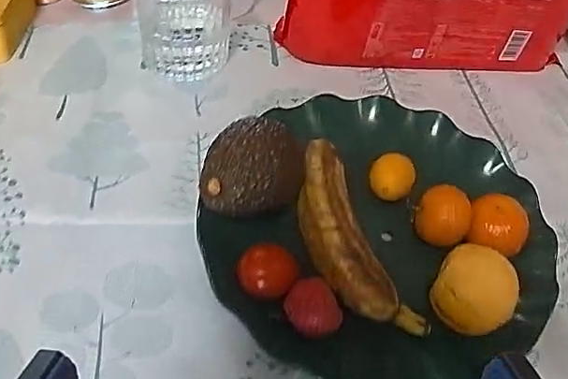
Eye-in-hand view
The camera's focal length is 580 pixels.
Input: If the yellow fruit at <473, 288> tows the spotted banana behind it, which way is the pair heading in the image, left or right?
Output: Right.
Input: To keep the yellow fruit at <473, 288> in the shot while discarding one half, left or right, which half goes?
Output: Left.
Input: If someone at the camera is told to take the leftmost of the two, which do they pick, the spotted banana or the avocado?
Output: The avocado.
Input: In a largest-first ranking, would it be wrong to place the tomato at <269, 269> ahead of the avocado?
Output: Yes.
